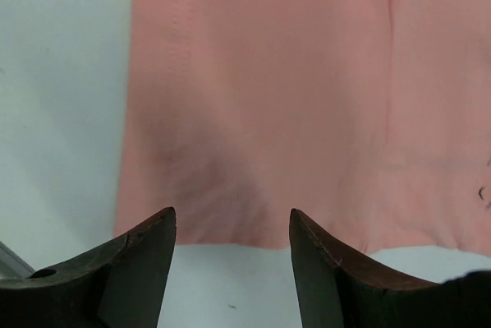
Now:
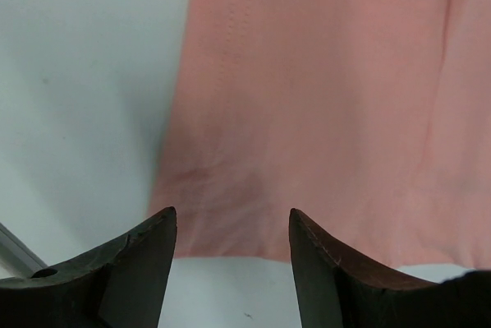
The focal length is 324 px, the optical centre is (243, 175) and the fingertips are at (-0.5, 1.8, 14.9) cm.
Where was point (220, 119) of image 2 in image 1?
[177, 103]
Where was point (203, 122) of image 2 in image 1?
[160, 107]
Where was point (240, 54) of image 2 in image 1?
[188, 36]
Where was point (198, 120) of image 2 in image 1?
[155, 106]
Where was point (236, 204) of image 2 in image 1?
[204, 188]
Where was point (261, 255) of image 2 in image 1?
[237, 241]
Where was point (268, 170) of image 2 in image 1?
[232, 153]
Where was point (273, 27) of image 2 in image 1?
[218, 7]
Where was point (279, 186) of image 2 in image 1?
[246, 168]
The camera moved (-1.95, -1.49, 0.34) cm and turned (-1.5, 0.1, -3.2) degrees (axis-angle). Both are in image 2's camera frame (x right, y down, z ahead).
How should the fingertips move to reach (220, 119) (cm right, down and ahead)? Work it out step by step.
In image 1: (177, 103)
Lens distortion: small
Without the rotation = (177, 103) rotated by (1.5, -0.1, 3.2) degrees = (180, 90)
Disparity in x = 180 − 220 = -40 px
Pixels from centre = 180 − 243 = -63 px
Depth = (focal length × move right − pixels from centre × move ahead) ÷ disparity = (324 × (-1.95) − (-63) × 0.34) ÷ (-40) = (-631.8 − (-21.42)) ÷ (-40) = -610.38 ÷ (-40) = 15.3 cm
Right of the camera = (x − centre x) × depth ÷ focal length = (220 − 243) × 15.3 ÷ 324 = -1.1 cm
Down from the camera = (y − centre y) × depth ÷ focal length = (119 − 175) × 15.3 ÷ 324 = -2.6 cm
From the fingertips = (right, down, depth) − fingertips = (-1.1, -2.6, 15.3) − (-0.5, 1.8, 14.9) = (-0.6, -4.4, 0.4) cm
Would closing now pinch that exact spot? no
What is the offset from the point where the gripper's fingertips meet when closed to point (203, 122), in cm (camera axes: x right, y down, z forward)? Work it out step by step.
In image 1: (160, 107)
Lens distortion: small
Without the rotation = (160, 107) rotated by (1.5, -0.1, 3.2) degrees = (163, 93)
Disparity in x = 163 − 203 = -40 px
Pixels from centre = 163 − 243 = -80 px
Depth = (focal length × move right − pixels from centre × move ahead) ÷ disparity = (324 × (-1.95) − (-80) × 0.34) ÷ (-40) = (-631.8 − (-27.2)) ÷ (-40) = -604.6 ÷ (-40) = 15.1 cm
Right of the camera = (x − centre x) × depth ÷ focal length = (203 − 243) × 15.1 ÷ 324 = -1.9 cm
Down from the camera = (y − centre y) × depth ÷ focal length = (122 − 175) × 15.1 ÷ 324 = -2.5 cm
From the fingertips = (right, down, depth) − fingertips = (-1.9, -2.5, 15.1) − (-0.5, 1.8, 14.9) = (-1.4, -4.3, 0.2) cm
Would closing now pinch that exact spot? no
